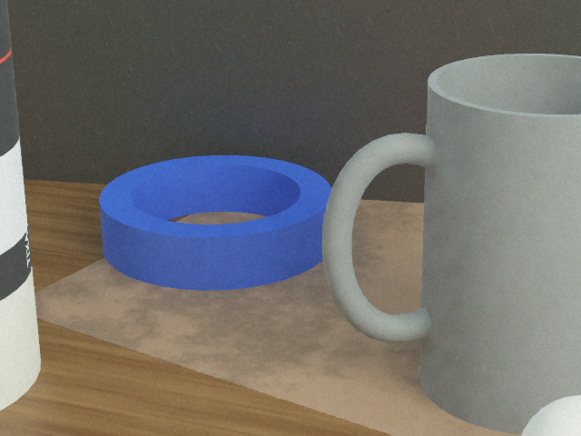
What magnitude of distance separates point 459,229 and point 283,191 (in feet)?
0.638

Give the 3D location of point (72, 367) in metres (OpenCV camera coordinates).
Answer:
(-0.081, 0.055, 0.471)

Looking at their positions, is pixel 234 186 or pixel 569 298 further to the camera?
pixel 234 186

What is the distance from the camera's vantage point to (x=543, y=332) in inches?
16.09

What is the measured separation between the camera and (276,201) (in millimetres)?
601

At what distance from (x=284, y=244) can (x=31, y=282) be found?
0.121m

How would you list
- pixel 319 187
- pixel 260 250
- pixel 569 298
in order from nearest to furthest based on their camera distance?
1. pixel 569 298
2. pixel 260 250
3. pixel 319 187

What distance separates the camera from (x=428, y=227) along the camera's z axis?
429 mm

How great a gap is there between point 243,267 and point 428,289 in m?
0.116

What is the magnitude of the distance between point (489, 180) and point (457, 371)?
7.1cm

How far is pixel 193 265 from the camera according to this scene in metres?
0.528

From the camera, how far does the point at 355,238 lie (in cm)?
58.2

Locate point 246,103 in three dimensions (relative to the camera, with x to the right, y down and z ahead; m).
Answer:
(-0.021, -0.056, 0.622)

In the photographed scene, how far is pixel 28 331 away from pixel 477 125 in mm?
176

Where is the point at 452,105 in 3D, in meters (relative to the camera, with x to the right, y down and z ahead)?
(0.051, -0.035, 0.399)

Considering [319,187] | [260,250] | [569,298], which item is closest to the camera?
[569,298]

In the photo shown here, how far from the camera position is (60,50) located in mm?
630

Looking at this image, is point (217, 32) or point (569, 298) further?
point (217, 32)

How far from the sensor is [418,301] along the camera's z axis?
20.47 inches

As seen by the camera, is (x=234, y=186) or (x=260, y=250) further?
(x=234, y=186)

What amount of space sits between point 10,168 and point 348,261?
0.117 m

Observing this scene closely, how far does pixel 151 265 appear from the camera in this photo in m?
0.535

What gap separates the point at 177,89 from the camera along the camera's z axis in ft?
2.053
